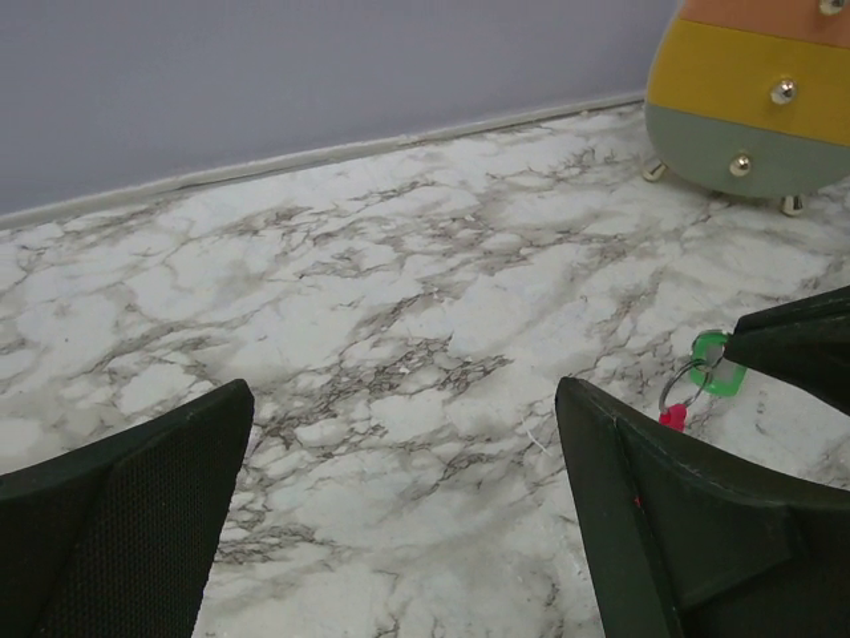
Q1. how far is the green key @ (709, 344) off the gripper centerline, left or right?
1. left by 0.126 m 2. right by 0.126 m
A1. 2.

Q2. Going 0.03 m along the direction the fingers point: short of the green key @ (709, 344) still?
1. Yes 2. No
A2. 1.

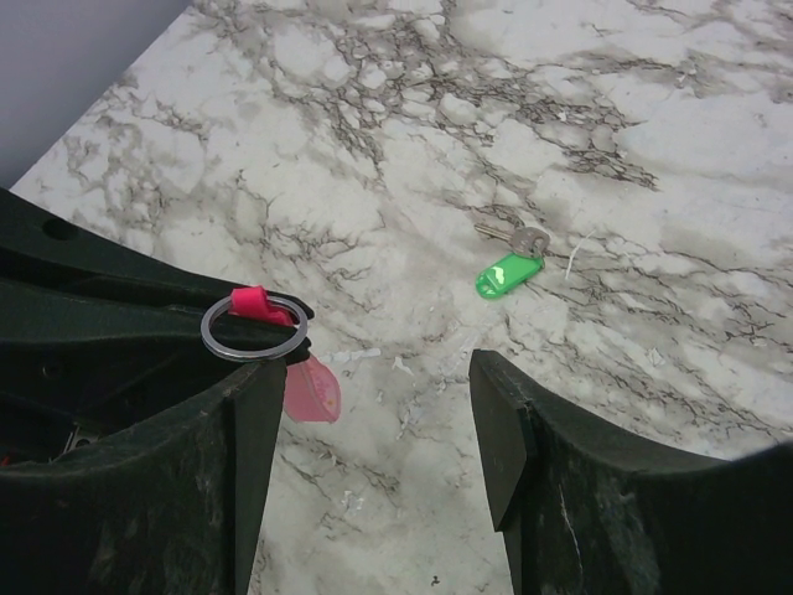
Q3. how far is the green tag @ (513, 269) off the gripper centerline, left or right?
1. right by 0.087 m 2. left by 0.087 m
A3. 1.

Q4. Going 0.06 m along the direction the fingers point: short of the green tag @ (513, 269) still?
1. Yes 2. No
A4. 1.

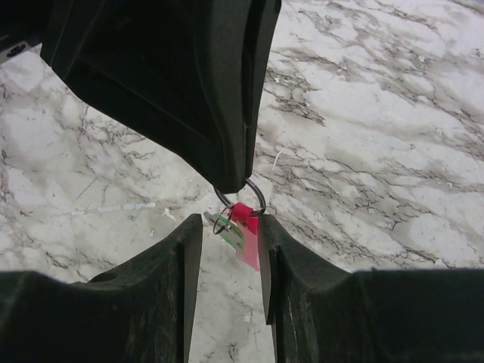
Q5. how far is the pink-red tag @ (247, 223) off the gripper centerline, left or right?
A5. right by 0.009 m

